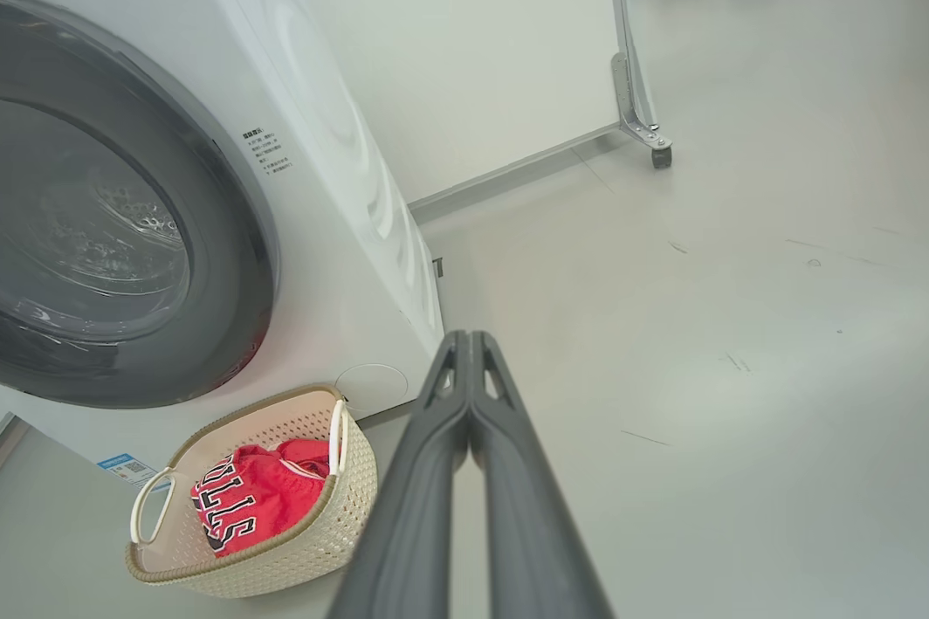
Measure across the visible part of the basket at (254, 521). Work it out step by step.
Real size ≈ 25.2 cm
Endpoints: (215, 422), (281, 588)
Size in pixels = √((281 − 215)² + (588 − 422)²) = 179 px
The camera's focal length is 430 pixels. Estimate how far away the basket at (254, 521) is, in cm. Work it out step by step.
Distance from the camera = focal length × real size ÷ size in pixels = 430 × 25.2 ÷ 179 = 60.5 cm
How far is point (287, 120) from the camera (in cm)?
41.9
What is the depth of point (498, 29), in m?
0.911
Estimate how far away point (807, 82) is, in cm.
95.5
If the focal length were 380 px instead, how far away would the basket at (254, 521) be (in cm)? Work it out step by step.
Distance from the camera = focal length × real size ÷ size in pixels = 380 × 25.2 ÷ 179 = 53.5 cm
